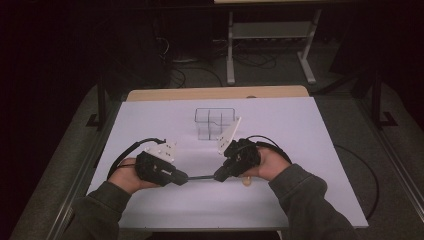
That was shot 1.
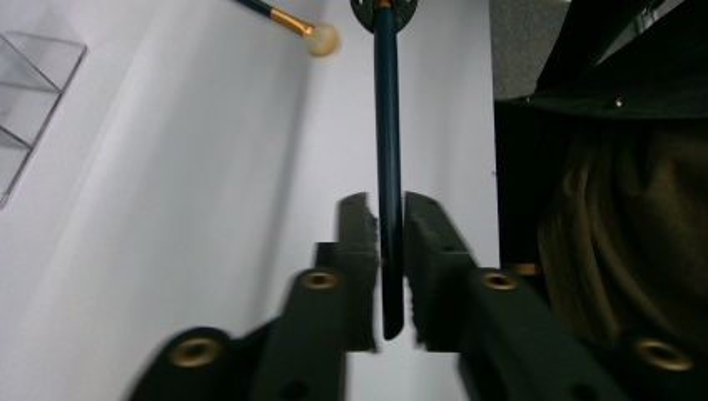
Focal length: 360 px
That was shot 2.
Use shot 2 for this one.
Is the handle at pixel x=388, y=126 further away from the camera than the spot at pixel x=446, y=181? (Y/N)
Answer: N
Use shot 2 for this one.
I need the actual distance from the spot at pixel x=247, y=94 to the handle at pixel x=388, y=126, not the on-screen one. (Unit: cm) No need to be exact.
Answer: 18 centimetres
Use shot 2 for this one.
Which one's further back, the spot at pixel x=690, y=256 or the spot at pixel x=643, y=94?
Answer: The spot at pixel x=643, y=94
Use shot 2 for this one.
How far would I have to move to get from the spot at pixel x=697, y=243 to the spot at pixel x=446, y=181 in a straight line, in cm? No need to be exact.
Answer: 18 centimetres
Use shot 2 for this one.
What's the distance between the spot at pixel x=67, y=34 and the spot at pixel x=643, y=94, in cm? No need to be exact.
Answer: 46 centimetres
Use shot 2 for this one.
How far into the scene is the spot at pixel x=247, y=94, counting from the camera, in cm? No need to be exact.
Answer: 25 centimetres
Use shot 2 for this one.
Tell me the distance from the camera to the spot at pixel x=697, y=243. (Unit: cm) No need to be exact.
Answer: 25 centimetres
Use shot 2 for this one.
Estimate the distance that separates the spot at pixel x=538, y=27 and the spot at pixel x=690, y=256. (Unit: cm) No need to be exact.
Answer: 116 centimetres
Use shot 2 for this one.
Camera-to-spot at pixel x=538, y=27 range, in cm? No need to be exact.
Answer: 117 centimetres
